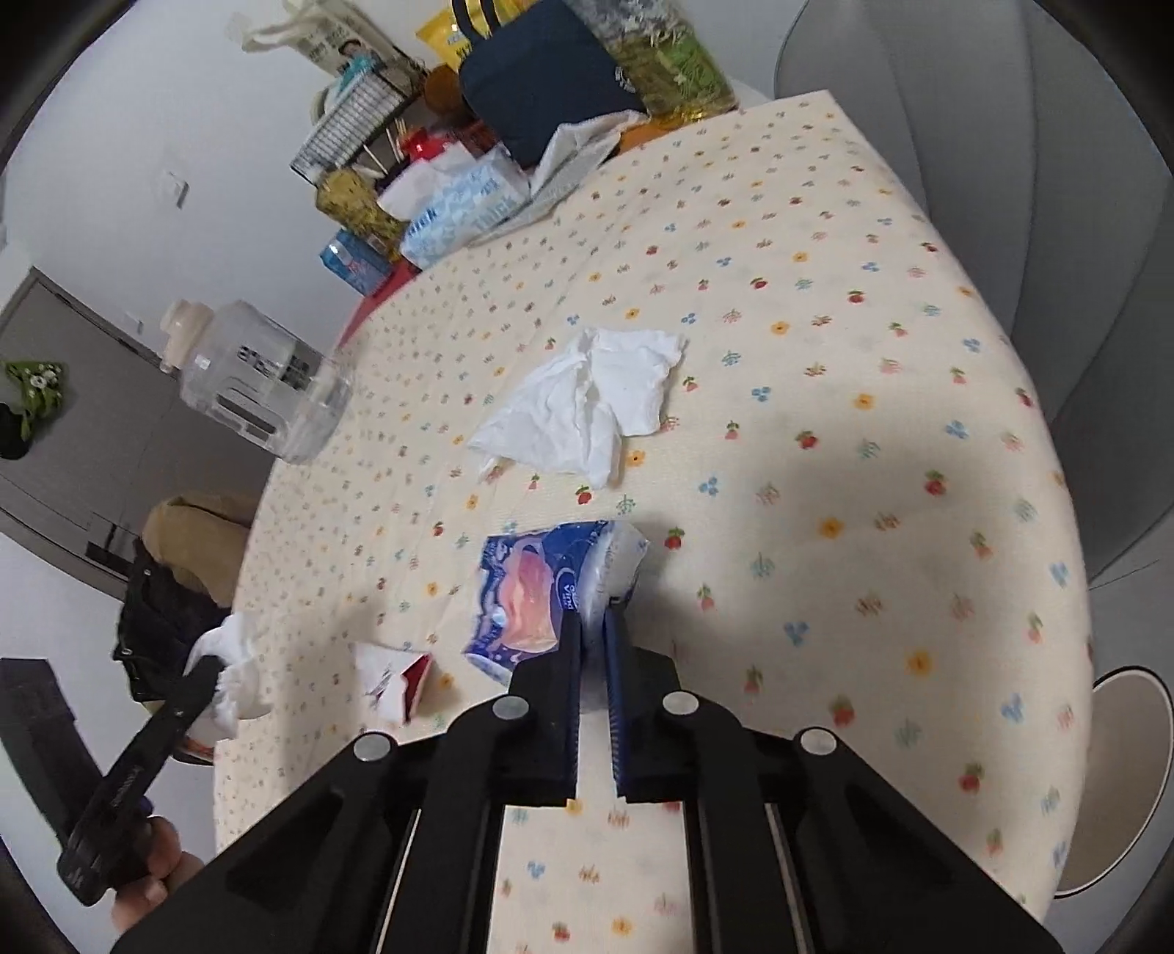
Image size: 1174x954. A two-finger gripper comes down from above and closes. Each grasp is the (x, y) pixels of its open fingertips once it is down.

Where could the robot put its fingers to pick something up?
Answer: [[531, 492], [628, 327]]

